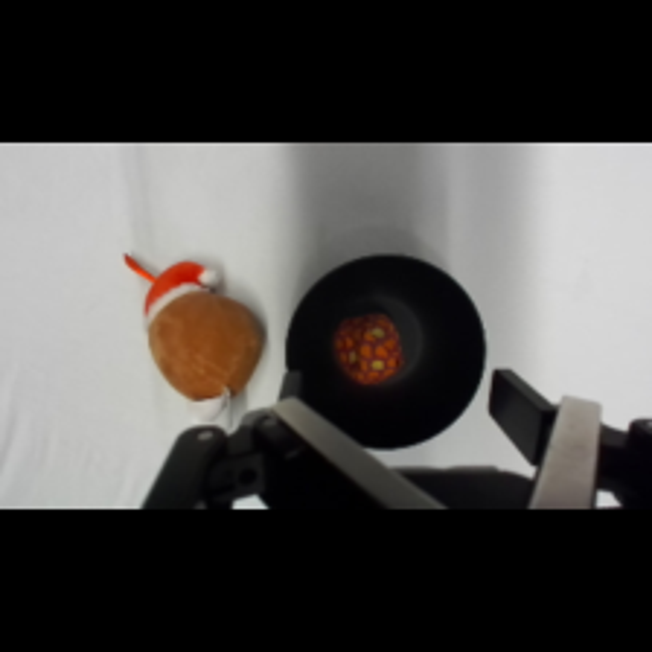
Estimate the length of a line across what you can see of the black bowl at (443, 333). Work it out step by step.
Physical size ≈ 17.8 cm
Edges: (311, 290), (467, 407)
Apparent size = √((467 - 311)² + (407 - 290)²) = 195 px
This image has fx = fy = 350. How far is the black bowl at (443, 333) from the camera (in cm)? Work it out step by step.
Depth = focal length · physical size / apparent size = 350 · 17.8 / 195 = 31.9 cm
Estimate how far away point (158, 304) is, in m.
0.307
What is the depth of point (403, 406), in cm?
35.8
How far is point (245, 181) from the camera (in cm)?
34.3
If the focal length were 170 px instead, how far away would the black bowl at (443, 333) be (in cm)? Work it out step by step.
Depth = focal length · physical size / apparent size = 170 · 17.8 / 195 = 15.5 cm
